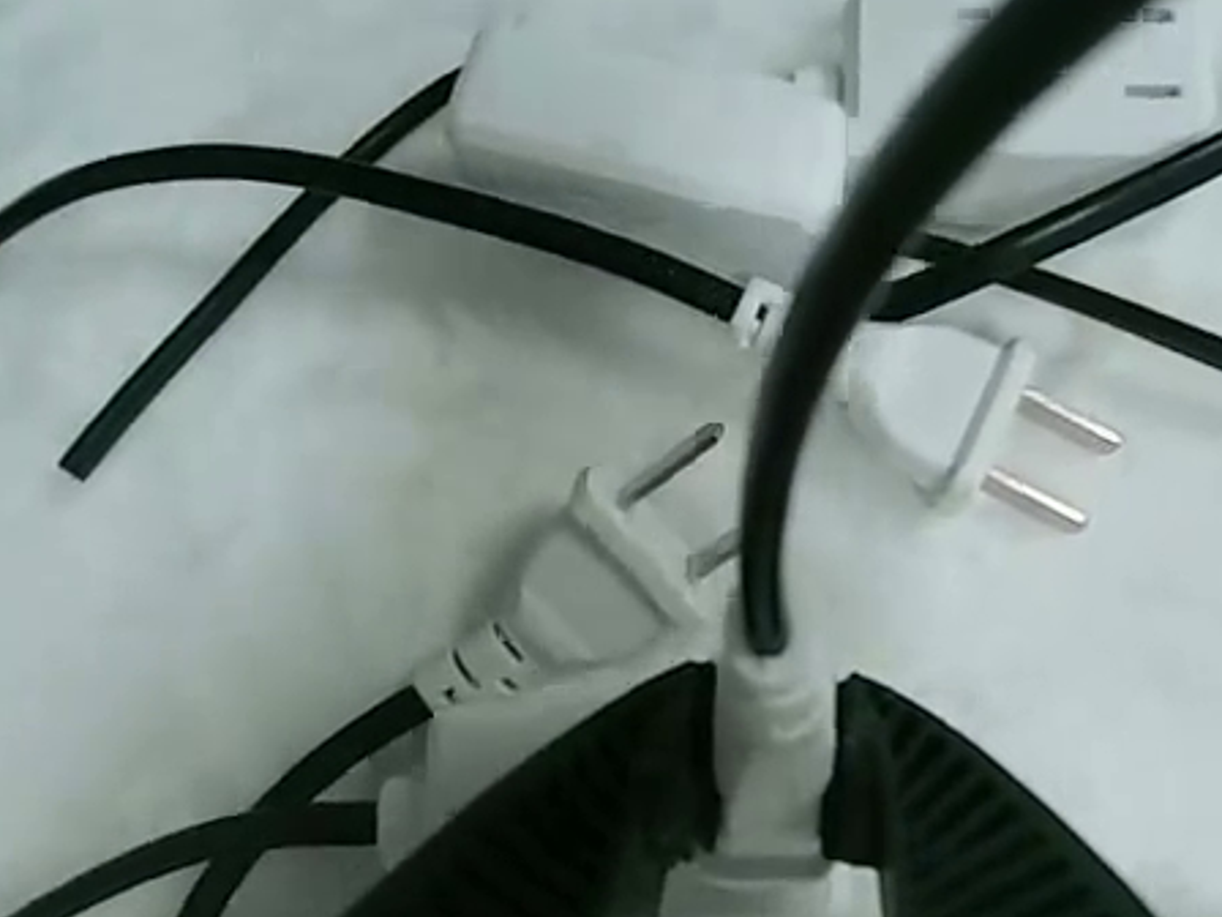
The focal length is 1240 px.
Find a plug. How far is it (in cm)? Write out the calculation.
Pixel: (934, 397)
Opposite edges: (962, 506), (995, 343)
Apparent size = √((995 - 962)² + (506 - 343)²) = 166 px
True size ≈ 2.3 cm
Distance from the camera = focal length · true size / apparent size = 1240 · 2.3 / 166 = 17.2 cm
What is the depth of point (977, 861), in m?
0.10
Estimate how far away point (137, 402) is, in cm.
17.6
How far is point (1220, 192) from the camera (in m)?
0.17
